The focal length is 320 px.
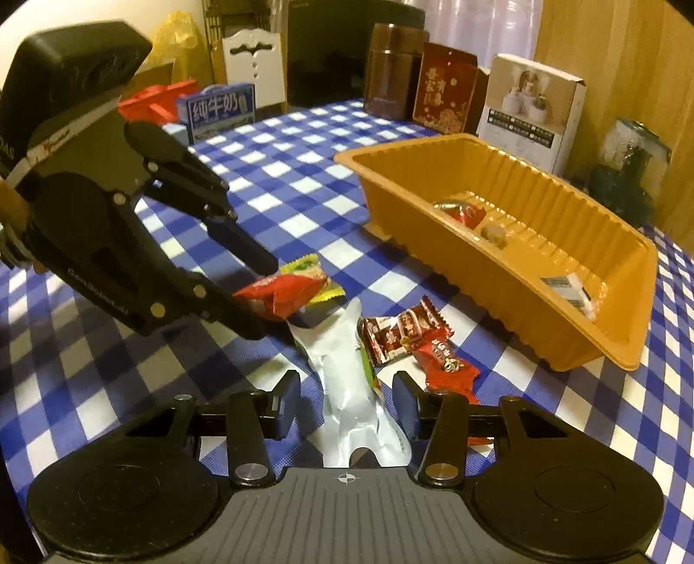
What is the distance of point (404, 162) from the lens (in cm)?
29.8

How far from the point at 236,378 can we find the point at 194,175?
0.131 metres

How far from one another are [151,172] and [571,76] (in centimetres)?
51.9

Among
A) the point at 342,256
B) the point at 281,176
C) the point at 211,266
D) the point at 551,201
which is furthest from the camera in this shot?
the point at 281,176

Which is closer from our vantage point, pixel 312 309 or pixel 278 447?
pixel 278 447

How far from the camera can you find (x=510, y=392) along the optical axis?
0.182 meters

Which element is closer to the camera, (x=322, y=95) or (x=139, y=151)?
(x=139, y=151)

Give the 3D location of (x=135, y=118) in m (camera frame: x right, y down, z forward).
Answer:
(-0.737, -0.637, 0.821)

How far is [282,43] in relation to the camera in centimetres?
117.1

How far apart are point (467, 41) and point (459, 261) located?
1.456 metres

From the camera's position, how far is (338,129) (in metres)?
0.479

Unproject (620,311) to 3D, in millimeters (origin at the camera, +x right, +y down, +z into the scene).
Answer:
(214, 9, 187)

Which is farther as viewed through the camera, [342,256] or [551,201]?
[551,201]

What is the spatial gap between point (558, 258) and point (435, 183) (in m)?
0.158

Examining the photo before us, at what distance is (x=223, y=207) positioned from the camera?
0.189 metres

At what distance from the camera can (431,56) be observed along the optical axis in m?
0.425

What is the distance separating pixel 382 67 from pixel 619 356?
582 millimetres

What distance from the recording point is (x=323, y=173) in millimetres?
363

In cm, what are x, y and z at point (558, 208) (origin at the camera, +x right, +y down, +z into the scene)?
(22.8, -9.9, 28.5)

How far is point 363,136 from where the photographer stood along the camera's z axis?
46.6cm

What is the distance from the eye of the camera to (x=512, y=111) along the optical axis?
0.374 metres

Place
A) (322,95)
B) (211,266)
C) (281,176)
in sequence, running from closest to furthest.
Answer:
(211,266), (281,176), (322,95)

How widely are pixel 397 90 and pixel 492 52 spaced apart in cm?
101.1
